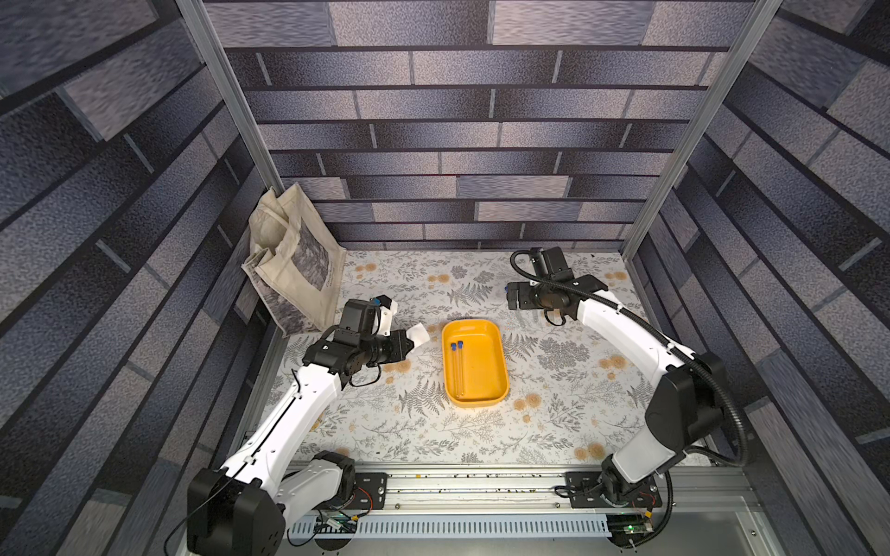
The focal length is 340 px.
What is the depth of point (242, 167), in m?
0.91
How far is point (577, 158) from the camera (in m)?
1.01
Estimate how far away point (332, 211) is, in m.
1.14
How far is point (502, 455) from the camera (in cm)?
80.7
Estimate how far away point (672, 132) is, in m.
0.93
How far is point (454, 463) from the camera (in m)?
0.80
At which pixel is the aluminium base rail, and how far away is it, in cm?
(449, 494), 76.6 cm
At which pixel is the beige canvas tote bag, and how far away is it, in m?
(295, 263), 0.922 m
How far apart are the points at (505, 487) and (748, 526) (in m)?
0.52
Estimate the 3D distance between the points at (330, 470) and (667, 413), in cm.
57.3
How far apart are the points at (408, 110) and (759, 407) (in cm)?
108.6
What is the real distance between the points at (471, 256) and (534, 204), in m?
0.28
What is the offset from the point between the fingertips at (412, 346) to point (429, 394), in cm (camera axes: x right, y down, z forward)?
3.4, 14.7, 9.8
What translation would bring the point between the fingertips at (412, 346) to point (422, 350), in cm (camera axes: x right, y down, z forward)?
0.7, 4.5, 18.0
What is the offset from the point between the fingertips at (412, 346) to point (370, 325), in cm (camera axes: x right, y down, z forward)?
-6.4, -7.2, -16.2
